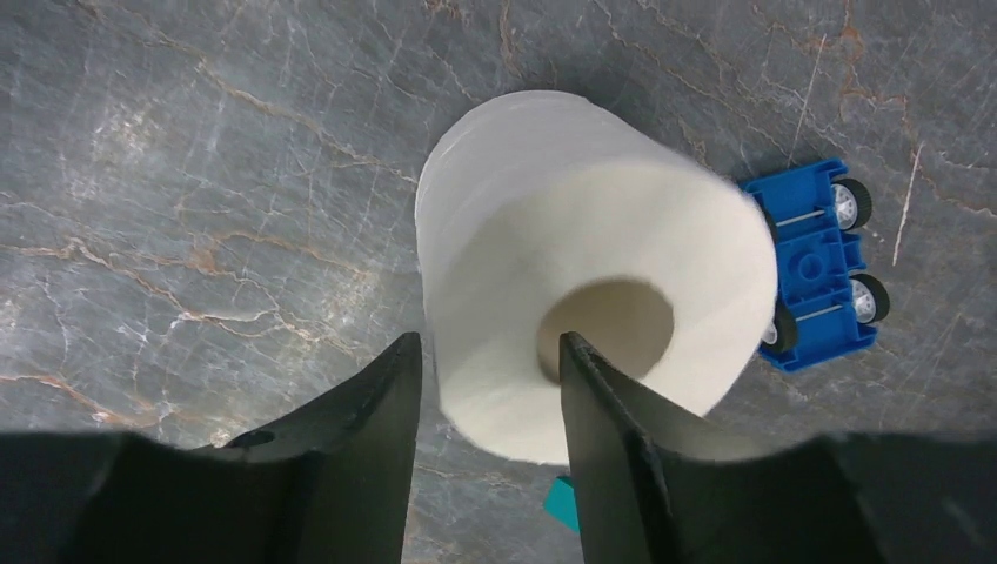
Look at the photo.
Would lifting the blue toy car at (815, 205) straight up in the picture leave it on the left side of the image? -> no
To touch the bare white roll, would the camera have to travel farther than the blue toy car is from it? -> no
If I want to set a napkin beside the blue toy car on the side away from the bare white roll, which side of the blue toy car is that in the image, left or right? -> right
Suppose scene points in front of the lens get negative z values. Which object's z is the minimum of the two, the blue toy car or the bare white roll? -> the blue toy car
